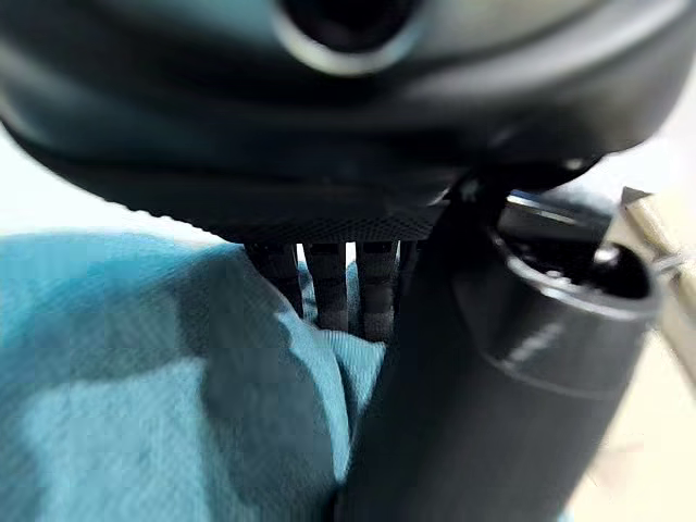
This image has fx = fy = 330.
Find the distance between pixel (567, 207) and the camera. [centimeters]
6.1
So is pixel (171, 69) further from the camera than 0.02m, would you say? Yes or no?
Yes.
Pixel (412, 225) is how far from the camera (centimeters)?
7.5
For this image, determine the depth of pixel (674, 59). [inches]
1.8
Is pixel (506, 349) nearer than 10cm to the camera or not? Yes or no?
Yes.
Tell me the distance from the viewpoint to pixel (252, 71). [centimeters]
4.4
